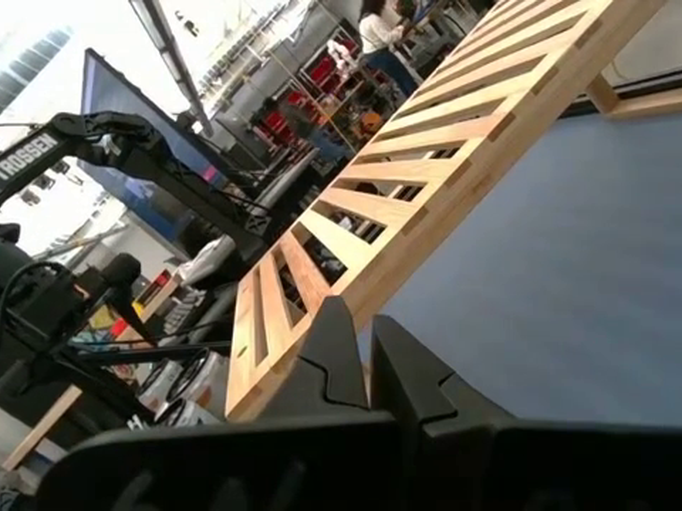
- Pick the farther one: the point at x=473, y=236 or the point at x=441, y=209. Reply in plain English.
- The point at x=473, y=236, it's more distant.
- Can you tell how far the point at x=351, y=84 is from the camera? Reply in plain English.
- Roughly 339.4 cm from the viewpoint.
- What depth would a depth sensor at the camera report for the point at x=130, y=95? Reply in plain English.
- Estimated at 103.4 cm.
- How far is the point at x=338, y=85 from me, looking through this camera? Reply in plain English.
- 339.9 cm from the camera.
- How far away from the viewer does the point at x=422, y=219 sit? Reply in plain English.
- I'd estimate 18.8 cm.
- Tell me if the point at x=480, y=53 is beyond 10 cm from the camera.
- Yes
